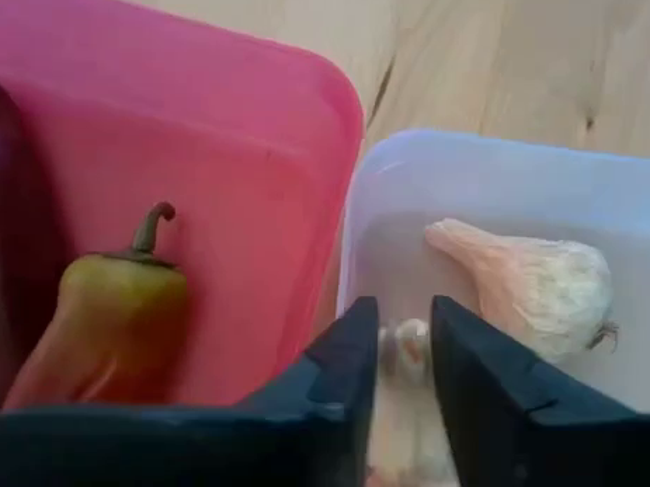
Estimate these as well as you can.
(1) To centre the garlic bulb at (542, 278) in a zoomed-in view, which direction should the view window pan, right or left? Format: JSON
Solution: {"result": "right"}
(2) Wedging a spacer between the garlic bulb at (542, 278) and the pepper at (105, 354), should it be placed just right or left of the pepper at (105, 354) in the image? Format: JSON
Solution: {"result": "right"}
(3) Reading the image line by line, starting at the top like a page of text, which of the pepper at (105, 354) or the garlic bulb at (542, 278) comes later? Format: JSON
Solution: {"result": "the pepper"}
